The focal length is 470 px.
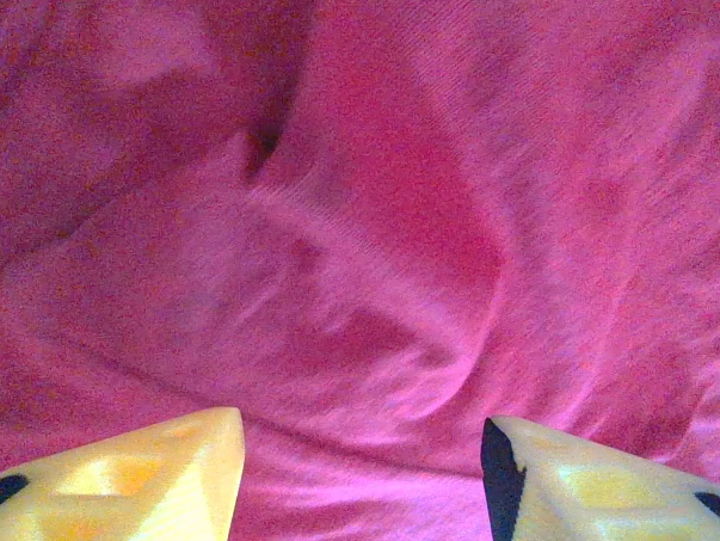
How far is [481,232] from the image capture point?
0.126 m

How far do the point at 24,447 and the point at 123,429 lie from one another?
2.7 centimetres

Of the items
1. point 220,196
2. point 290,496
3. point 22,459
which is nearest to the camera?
point 220,196

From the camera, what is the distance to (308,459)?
0.157 metres

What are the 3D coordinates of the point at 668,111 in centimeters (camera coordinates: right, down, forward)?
(8.2, -4.2, 12.3)

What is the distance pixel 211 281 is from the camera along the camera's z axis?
4.66 inches

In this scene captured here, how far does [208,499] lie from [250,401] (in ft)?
0.212

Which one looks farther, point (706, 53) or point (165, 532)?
point (706, 53)

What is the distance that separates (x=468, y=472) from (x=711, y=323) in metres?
0.105

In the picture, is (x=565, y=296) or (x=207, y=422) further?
(x=565, y=296)

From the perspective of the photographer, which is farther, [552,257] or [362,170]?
[552,257]

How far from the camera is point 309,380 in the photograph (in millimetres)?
141

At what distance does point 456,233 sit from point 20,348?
0.373ft

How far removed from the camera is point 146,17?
3.46 inches

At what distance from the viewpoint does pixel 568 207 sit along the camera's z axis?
0.431 feet

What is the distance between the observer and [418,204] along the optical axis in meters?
0.115

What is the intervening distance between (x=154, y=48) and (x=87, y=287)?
0.190 feet

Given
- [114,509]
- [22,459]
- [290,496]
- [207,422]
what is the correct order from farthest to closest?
[290,496] > [22,459] > [207,422] > [114,509]

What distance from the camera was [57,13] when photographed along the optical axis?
3.33 inches

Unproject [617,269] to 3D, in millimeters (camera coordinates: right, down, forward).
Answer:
(81, 0, 147)

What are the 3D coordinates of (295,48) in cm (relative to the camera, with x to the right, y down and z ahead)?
(-1.3, -4.6, 9.5)

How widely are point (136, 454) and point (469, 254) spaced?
0.089m

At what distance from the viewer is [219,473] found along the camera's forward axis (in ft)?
0.267
